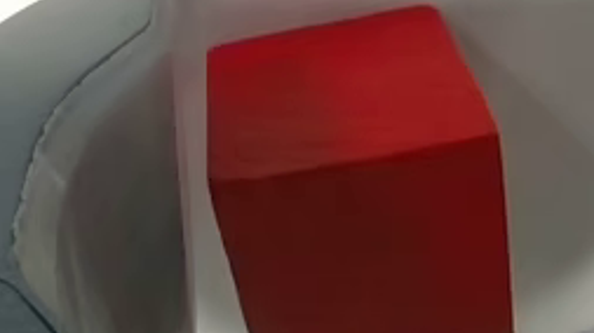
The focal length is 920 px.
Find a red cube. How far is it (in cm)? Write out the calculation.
Pixel: (353, 167)
Edge pixels: (220, 219), (502, 168)
Apparent span = √((502 - 220)² + (219 - 168)²) = 287 px
Real span ≈ 3.9 cm
Depth = focal length × real span / apparent span = 920 × 3.9 / 287 = 12.5 cm
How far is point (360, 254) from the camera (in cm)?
12.8
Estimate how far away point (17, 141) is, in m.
0.089
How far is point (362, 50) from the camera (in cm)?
14.6
